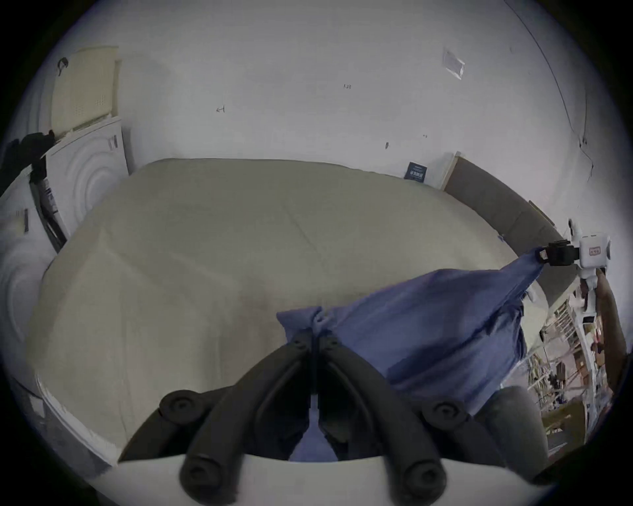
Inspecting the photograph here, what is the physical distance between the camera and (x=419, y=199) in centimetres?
83.9

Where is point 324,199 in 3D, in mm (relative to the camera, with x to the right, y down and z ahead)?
(25, -177, 597)

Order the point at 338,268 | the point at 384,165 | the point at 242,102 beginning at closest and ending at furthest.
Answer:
the point at 338,268, the point at 242,102, the point at 384,165

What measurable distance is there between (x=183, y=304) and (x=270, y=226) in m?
0.260

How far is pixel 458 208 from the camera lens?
3.005 feet

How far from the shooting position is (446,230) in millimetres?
642

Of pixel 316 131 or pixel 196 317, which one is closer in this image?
pixel 196 317

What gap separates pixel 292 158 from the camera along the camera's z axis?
37.96 inches

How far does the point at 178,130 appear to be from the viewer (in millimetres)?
689

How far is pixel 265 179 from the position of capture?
65.8 centimetres

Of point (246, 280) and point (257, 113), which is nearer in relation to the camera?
point (246, 280)

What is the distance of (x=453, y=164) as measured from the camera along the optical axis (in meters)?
1.047

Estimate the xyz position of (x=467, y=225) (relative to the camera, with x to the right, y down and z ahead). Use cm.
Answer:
(77.8, -14.6, 75.3)

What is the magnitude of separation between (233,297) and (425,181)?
146.9cm

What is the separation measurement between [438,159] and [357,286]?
1339mm

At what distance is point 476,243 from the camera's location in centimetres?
63.2

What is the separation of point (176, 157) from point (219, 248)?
0.918 m

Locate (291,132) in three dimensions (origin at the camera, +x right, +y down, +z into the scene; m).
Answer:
(-0.136, -0.650, 0.859)

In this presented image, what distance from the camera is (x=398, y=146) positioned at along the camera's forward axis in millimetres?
1001

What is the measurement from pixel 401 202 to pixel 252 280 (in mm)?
691

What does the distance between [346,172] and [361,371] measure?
0.975 meters

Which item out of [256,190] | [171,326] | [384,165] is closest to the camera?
[171,326]

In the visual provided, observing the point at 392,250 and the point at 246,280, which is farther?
the point at 392,250
